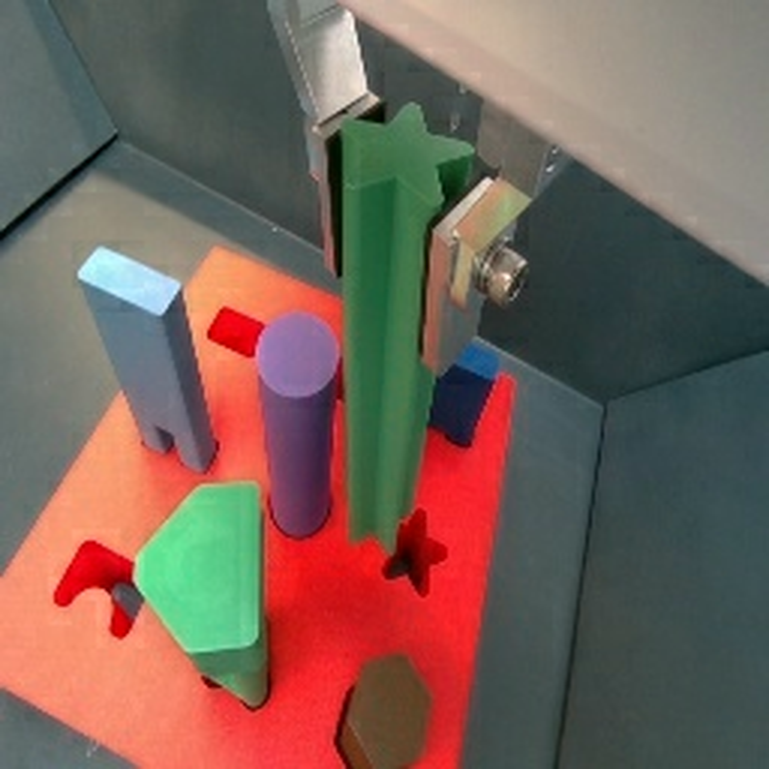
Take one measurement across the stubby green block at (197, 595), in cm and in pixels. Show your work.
True size: about 3.4 cm
Opposite edges: (146, 597), (263, 593)
Size in pixels = sqrt((263 - 146)^2 + (597 - 593)^2) = 117 px
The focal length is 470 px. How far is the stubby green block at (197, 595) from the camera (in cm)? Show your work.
Depth = focal length * true size / size in pixels = 470 * 3.4 / 117 = 13.7 cm
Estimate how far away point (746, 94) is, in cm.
5.6
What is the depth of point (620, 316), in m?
0.35
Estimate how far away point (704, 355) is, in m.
0.34
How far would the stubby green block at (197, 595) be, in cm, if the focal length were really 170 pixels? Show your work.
Depth = focal length * true size / size in pixels = 170 * 3.4 / 117 = 4.9 cm
